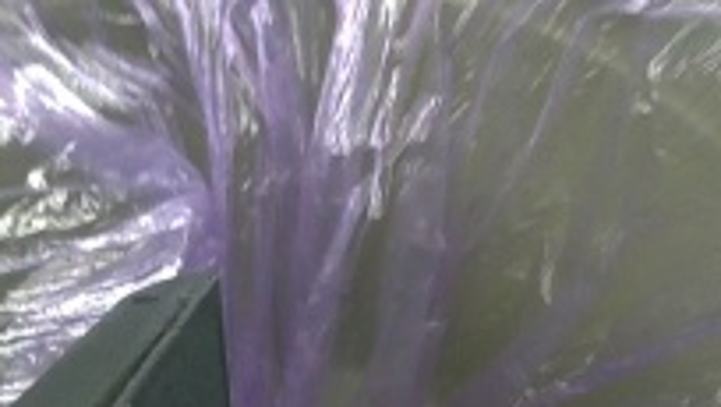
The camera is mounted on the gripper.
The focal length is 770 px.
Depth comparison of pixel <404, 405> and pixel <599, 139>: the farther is pixel <404, 405>.
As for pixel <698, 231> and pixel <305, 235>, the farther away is pixel <305, 235>.
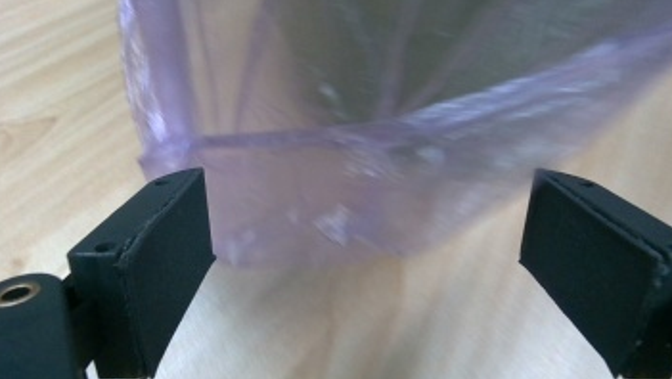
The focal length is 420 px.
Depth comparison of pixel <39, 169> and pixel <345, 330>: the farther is pixel <39, 169>.
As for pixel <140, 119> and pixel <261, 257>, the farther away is pixel <140, 119>.
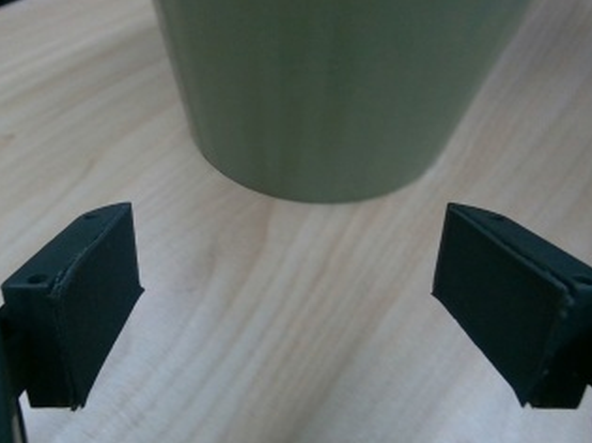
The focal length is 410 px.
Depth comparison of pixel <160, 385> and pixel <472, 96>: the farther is pixel <472, 96>.
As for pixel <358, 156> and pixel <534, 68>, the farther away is pixel <534, 68>.
